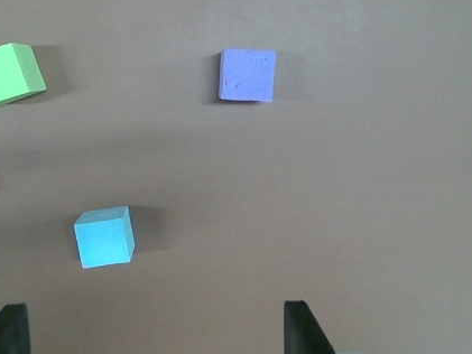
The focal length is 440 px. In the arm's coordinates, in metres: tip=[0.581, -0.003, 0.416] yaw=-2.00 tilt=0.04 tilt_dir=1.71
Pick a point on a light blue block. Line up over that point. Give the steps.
Light blue block: at (104, 235)
Where the gripper would land: (185, 152)
Offset right in the image ≈ -0.099 m
Offset up in the image ≈ -0.095 m
Image right, in the arm's axes = (cos(yaw), sin(yaw)) = (cos(-2.00), sin(-2.00)) = (-0.416, -0.909)
Image up, in the arm's axes = (-sin(yaw), cos(yaw)) = (0.909, -0.416)
Move = offset right * image right + offset up * image up = -0.099 * (-0.416, -0.909) + (-0.095) * (0.909, -0.416) = (-0.045, 0.130) m
Target = tip + move = (0.581, -0.003) + (-0.045, 0.130) = (0.536, 0.127) m
Distance to move = sqrt((-0.045)^2 + 0.130^2) = 0.138 m
Lined up before the move (within 0.02 m)? 0.138 >= 0.02, so no
